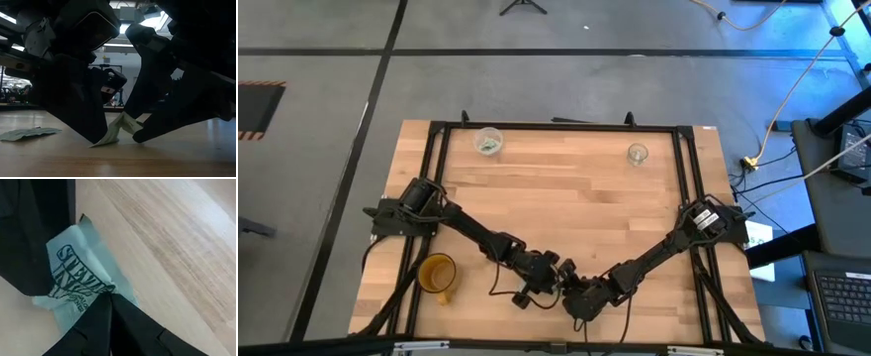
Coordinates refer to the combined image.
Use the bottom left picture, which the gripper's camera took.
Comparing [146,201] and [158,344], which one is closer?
[158,344]

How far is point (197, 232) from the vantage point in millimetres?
130

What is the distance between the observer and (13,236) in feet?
0.216

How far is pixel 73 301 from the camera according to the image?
0.100m

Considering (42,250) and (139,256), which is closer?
(42,250)

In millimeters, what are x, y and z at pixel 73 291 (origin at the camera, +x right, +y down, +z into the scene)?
(-17, 9, 98)

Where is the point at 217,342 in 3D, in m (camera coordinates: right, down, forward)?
(0.039, 0.030, 0.113)

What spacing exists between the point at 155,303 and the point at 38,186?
6.5cm

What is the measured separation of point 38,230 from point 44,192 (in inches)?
1.00

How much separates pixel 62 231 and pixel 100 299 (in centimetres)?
3.0

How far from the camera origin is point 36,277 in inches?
3.19

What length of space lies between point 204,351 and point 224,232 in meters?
0.056

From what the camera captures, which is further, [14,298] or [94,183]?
[94,183]

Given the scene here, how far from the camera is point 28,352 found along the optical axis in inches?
3.74

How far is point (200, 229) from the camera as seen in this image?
0.131m

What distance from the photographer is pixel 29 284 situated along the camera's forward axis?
0.084 metres

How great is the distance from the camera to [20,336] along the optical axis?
0.316 ft
